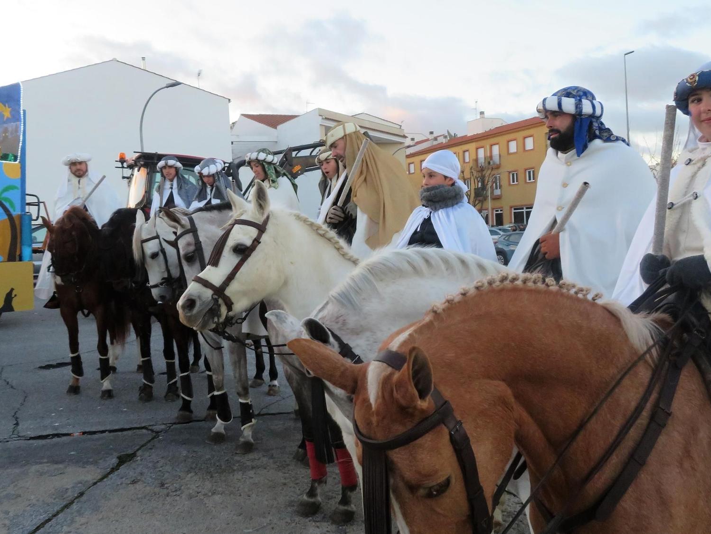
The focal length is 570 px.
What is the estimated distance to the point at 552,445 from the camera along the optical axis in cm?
160

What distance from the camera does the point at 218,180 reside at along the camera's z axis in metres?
8.20

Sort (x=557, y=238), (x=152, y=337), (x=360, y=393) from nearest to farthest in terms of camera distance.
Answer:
(x=360, y=393), (x=557, y=238), (x=152, y=337)

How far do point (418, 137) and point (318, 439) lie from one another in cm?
6084

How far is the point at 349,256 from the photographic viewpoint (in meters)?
3.56

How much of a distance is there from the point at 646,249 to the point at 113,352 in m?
6.37

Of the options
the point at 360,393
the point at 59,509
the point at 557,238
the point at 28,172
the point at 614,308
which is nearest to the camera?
the point at 360,393

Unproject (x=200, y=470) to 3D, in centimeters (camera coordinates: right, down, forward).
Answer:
(-123, 161, 451)

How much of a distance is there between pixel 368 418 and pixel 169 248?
4409 mm

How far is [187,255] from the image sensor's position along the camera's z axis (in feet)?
14.9

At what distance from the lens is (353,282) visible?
8.39ft

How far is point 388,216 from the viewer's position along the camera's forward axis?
4.15 m

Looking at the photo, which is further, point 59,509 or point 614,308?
point 59,509

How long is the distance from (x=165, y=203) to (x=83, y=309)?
2126 mm

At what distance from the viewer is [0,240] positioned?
9.44m

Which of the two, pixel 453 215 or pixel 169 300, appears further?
pixel 169 300

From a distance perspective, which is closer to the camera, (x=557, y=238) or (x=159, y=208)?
(x=557, y=238)

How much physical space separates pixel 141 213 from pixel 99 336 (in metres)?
1.64

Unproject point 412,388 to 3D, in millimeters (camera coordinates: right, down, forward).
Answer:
(127, 272, 1277)

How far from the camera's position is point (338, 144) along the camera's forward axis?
4.66m

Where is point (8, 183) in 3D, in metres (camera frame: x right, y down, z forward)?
(-5.80, -1.40, 9.52)

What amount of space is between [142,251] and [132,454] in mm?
1825

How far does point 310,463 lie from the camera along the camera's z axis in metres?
3.76
